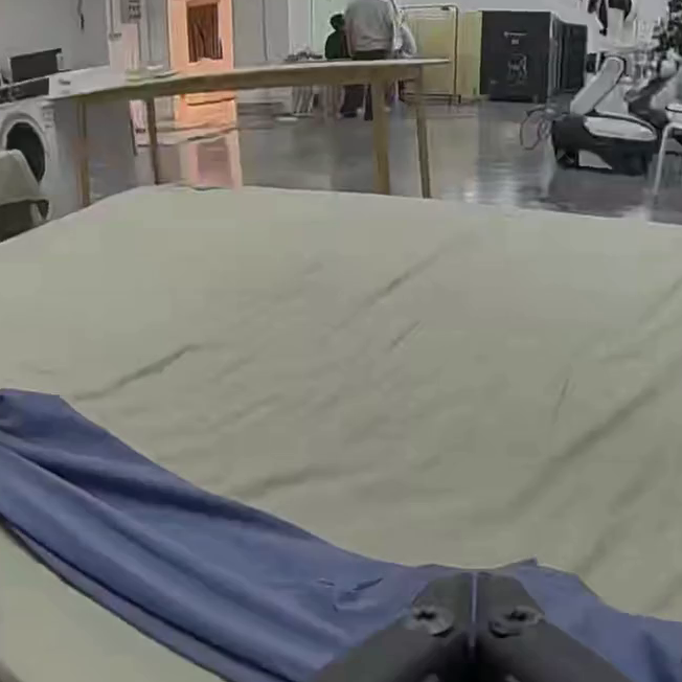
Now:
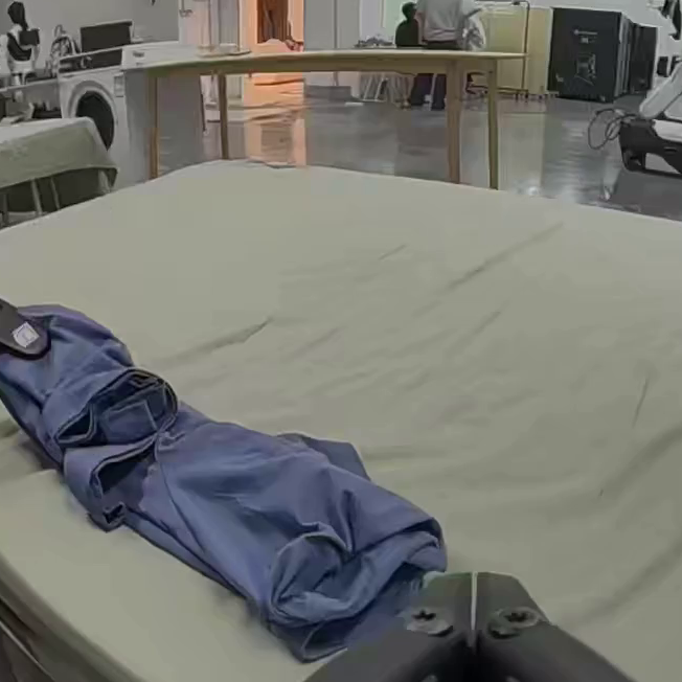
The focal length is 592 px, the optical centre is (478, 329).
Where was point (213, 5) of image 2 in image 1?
[143, 27]
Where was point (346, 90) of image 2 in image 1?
[279, 105]
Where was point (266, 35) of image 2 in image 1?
[196, 53]
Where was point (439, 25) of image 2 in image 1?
[368, 35]
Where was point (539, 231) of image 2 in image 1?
[457, 240]
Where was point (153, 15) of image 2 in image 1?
[82, 40]
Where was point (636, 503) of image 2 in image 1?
[552, 509]
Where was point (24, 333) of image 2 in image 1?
moved
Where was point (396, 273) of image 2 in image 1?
[316, 290]
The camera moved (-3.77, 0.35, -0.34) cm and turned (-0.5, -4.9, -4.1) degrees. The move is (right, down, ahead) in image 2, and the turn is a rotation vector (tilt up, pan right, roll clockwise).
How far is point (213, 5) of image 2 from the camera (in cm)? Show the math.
In image 1: (143, 27)
Lens distortion: too large to triangulate
Depth: about 694.4 cm
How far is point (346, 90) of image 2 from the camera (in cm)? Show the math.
In image 1: (279, 105)
Lens distortion: too large to triangulate
Depth: about 713.7 cm
